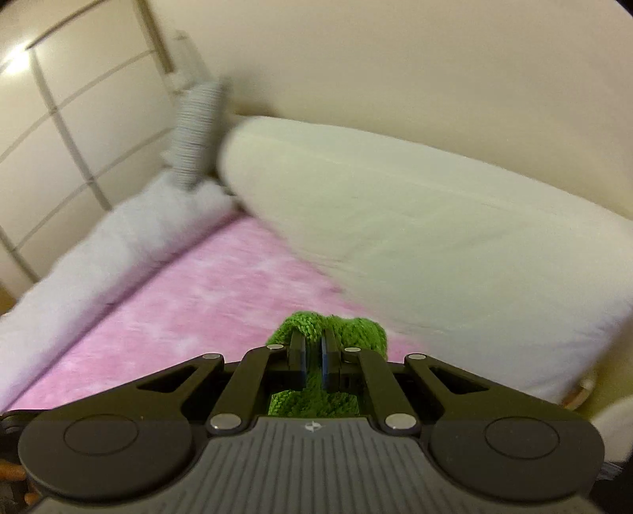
Of pixel (74, 352) and pixel (71, 168), the more distant from the viewpoint is pixel (71, 168).
Relative to the camera, pixel (372, 271) sits at a depth of 45.4 cm.
Of pixel (144, 88) and pixel (546, 377), the shallower in depth is pixel (546, 377).
Measured point to point, pixel (71, 168) and pixel (177, 119) are 129.5 cm apart.
